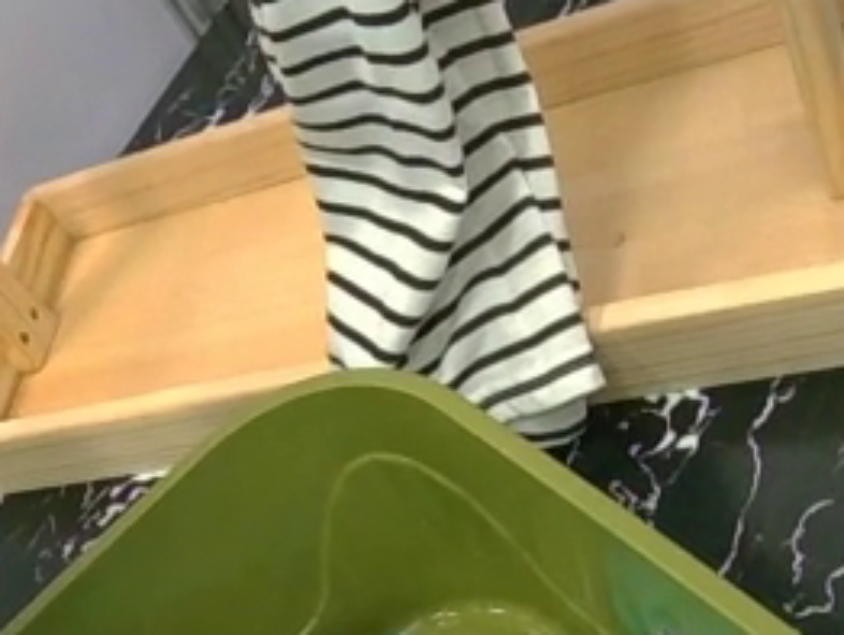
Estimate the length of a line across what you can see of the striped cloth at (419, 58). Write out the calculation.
Real size: about 10.0 cm
Edges: (289, 95), (509, 33)
Apparent size = sqrt((509 - 289)^2 + (95 - 33)^2) = 229 px
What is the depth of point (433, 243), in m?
0.54
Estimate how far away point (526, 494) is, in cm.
41.5
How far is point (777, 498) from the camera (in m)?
0.54
